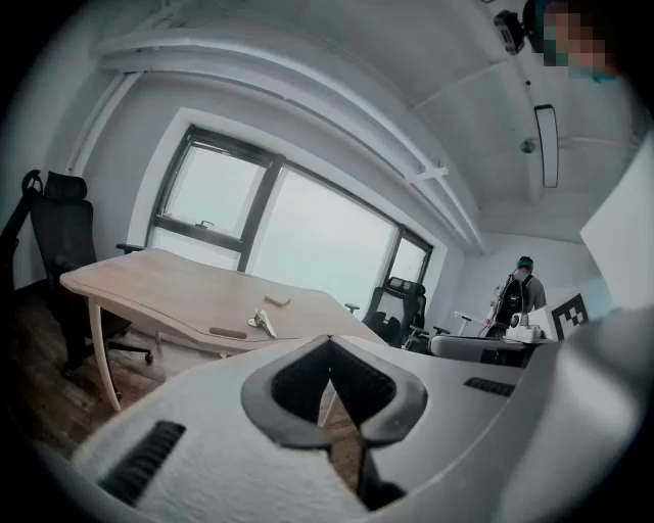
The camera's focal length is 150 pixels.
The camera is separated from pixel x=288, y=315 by 682 mm.
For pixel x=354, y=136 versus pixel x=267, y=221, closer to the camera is pixel x=354, y=136.
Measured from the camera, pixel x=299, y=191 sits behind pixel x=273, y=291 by 522 mm.
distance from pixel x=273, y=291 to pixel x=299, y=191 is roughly 1019 mm
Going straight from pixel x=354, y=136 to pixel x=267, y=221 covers 1046 mm.
